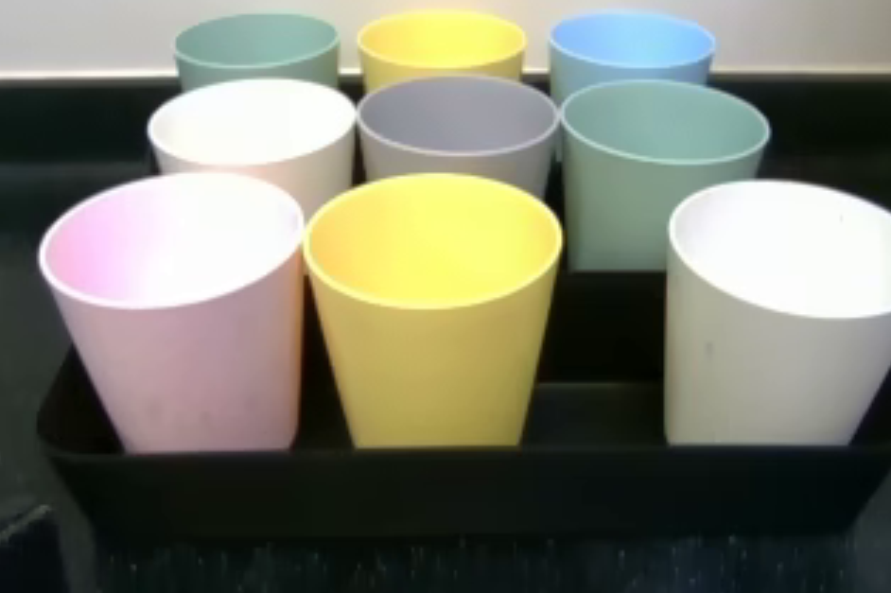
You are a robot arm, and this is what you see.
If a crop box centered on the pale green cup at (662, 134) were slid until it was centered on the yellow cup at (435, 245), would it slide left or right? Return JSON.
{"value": "left"}
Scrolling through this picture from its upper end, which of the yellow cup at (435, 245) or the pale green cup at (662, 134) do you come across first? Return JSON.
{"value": "the pale green cup"}
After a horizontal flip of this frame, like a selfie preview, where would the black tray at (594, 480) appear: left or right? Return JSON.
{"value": "left"}
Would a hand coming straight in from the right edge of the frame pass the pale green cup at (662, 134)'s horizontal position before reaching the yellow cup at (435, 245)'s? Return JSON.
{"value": "yes"}
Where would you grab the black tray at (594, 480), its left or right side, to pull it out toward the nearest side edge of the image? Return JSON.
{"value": "right"}
